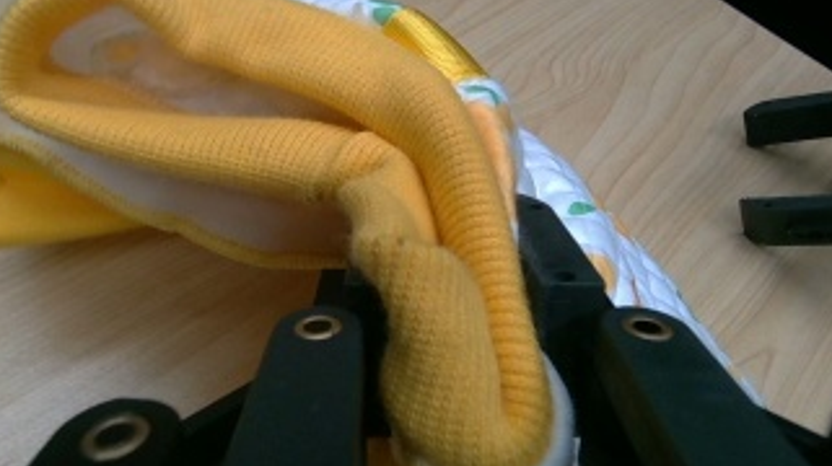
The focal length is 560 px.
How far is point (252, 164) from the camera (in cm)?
9.0
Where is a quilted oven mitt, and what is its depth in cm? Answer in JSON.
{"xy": [250, 110], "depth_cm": 10.5}
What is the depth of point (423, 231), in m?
0.09
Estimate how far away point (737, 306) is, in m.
0.23
